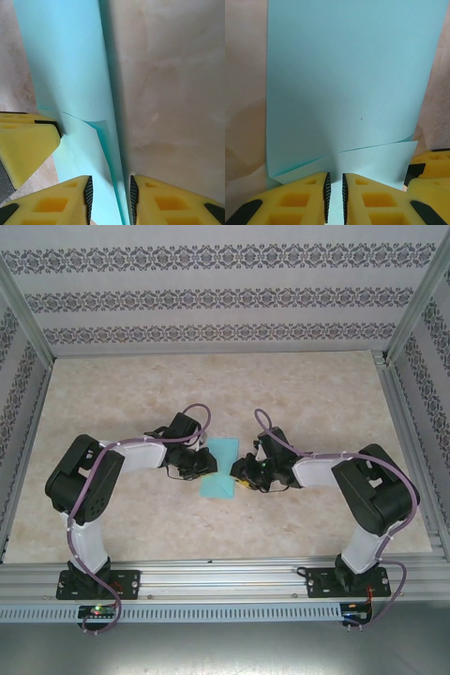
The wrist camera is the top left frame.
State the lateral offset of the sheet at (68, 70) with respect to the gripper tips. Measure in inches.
For the sheet at (68, 70): 0.9in to the left.
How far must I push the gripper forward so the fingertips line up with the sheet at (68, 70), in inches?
Roughly 1.3in.
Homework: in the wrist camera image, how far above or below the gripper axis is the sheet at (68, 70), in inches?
Approximately 2.0in up.
